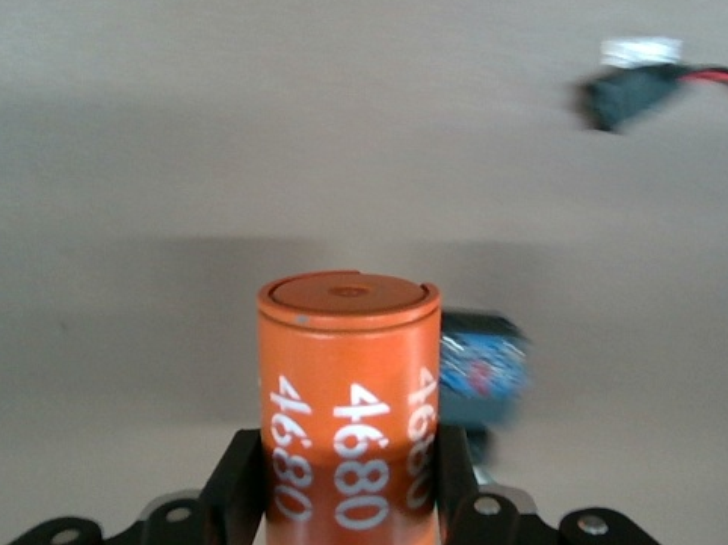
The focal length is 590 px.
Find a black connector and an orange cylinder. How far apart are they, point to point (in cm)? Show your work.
Black connector: at (618, 95), depth ≈ 22.2 cm
Orange cylinder: at (346, 337), depth ≈ 12.7 cm
Difference across the image ≈ 12.3 cm
Depth difference = 22.2 - 12.7 = 9.5 cm
Total distance = sqrt(difference across the image^2 + depth difference^2) = sqrt(12.3^2 + 9.5^2) = 15.5 cm
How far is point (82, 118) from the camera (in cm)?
21.4
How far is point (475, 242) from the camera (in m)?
0.24
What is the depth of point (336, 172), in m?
0.23
